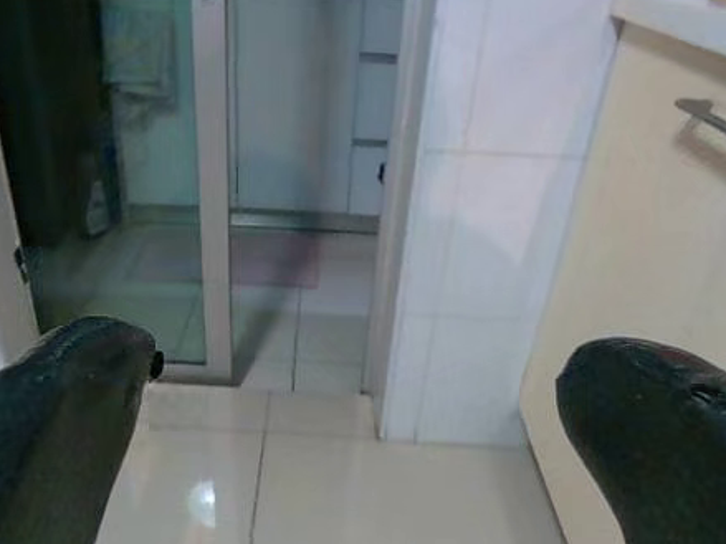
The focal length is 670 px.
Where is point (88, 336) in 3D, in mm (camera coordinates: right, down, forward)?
(-36, 8, 85)

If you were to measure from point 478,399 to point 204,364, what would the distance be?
0.520 metres

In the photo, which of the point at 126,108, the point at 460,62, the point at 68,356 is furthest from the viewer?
the point at 126,108

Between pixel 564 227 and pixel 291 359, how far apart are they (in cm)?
62.2

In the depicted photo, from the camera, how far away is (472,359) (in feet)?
3.602

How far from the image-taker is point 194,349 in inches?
49.82

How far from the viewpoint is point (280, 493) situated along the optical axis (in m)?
1.069

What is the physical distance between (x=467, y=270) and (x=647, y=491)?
0.935m

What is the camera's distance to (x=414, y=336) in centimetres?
107.3

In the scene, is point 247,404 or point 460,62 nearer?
point 460,62

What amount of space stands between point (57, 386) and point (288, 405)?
1.204 m

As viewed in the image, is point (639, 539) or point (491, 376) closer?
point (639, 539)

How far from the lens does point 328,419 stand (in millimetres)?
1225

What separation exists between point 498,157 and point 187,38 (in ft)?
1.631

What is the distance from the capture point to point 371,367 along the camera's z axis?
124.9 cm

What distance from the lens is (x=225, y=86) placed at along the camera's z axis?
1.014 m

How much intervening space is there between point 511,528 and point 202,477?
1.643ft

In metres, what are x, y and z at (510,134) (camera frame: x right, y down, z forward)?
(0.195, -0.183, 0.920)

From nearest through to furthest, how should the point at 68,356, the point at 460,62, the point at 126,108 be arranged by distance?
the point at 68,356
the point at 460,62
the point at 126,108

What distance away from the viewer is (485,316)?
1.056 m

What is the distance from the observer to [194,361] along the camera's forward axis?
1276mm

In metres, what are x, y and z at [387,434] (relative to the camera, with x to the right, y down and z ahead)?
(0.042, 0.285, 1.177)
